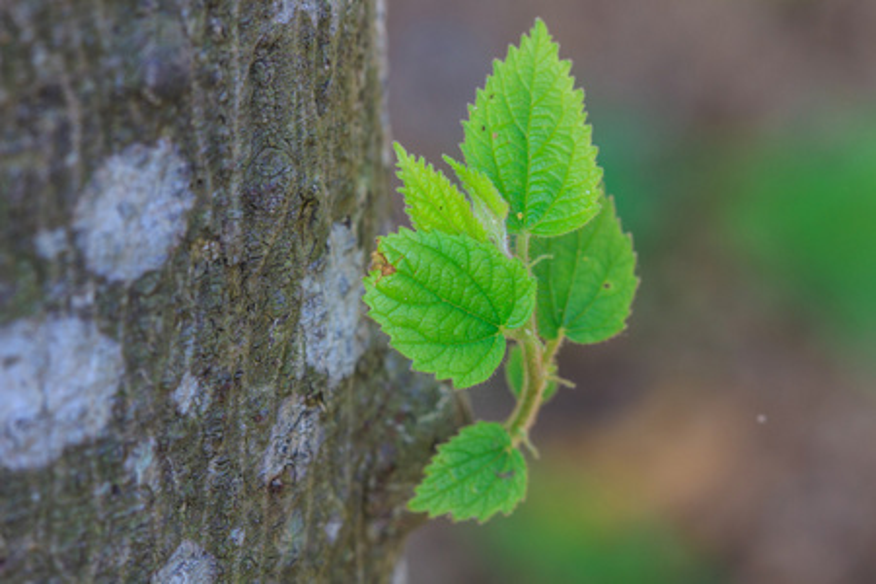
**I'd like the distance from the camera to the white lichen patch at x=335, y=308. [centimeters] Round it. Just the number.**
28

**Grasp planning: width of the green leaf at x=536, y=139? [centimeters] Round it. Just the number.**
3

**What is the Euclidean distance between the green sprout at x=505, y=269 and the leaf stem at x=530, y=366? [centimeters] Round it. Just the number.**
3

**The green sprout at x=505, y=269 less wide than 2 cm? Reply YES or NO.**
NO.

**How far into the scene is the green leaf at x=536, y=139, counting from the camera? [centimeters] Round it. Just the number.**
27

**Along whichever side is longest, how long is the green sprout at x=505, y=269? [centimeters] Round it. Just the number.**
11

